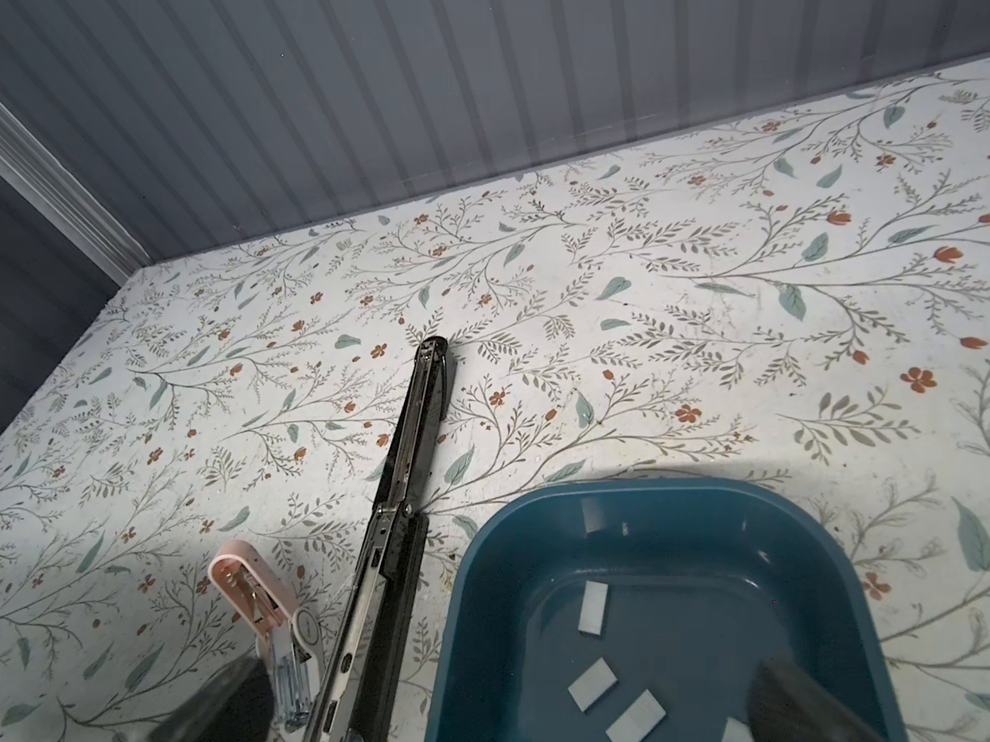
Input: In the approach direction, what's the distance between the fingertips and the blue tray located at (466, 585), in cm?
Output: ~10.8 centimetres
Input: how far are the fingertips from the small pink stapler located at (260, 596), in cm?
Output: ~25.6 centimetres
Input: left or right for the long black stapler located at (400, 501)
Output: Left
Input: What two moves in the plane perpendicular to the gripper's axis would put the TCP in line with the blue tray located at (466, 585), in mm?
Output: 19 millimetres to the left, 87 millimetres down
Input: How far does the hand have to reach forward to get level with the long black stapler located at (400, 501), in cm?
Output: ~19.9 centimetres
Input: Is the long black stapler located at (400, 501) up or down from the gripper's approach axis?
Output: Down
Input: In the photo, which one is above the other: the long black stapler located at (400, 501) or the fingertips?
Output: The long black stapler located at (400, 501)
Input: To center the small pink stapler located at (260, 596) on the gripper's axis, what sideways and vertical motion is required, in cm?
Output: 14.7 centimetres to the left, 14.2 centimetres down
